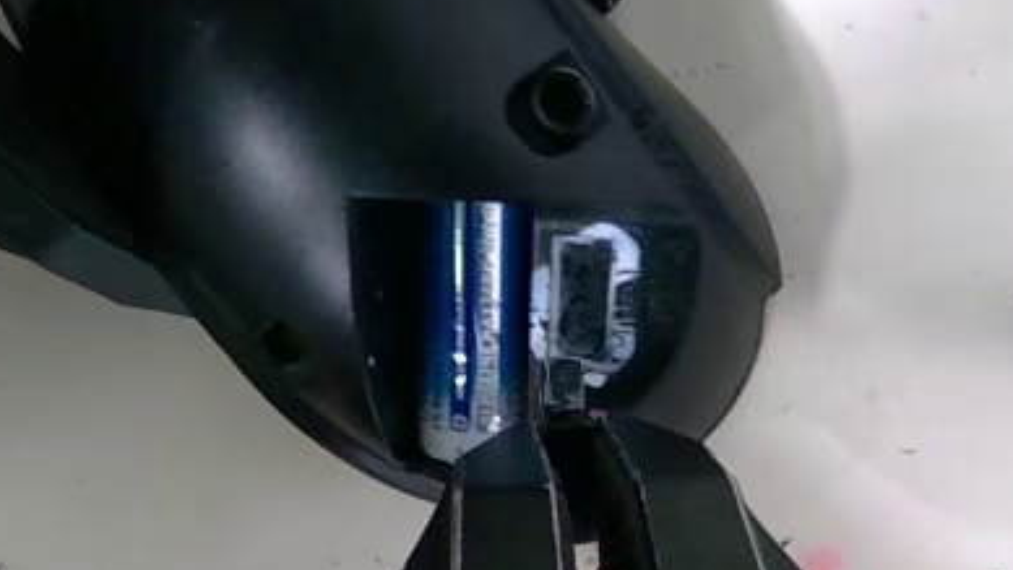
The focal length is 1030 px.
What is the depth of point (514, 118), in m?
0.111
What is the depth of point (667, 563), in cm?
7.1
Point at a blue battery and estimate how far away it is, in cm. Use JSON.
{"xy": [480, 240], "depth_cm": 11.6}
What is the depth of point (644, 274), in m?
0.118
